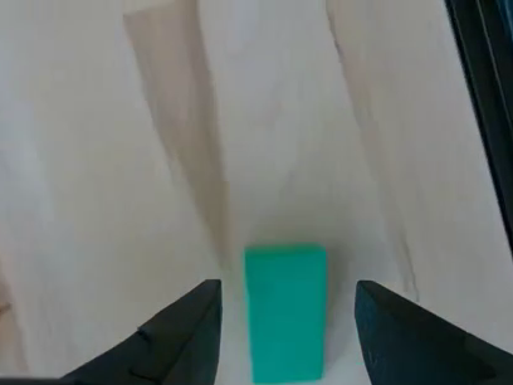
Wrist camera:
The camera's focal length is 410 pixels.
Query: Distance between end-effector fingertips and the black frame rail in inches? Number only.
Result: 5.1
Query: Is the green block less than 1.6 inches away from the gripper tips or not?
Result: no
